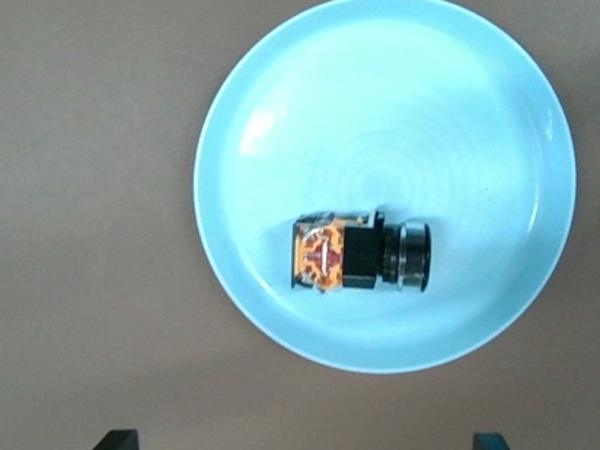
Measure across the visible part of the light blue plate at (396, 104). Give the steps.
Real size: about 18.5 cm
Edges: (194, 182), (574, 182)
Size in the image = 574 - 194 = 380 px
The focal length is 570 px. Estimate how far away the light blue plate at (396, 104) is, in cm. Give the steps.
Distance from the camera = focal length * real size / size in the image = 570 * 18.5 / 380 = 27.8 cm
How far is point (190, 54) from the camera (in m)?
0.282
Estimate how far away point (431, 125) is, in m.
0.283
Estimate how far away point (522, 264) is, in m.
0.291
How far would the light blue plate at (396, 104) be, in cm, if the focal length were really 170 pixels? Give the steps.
Distance from the camera = focal length * real size / size in the image = 170 * 18.5 / 380 = 8.3 cm
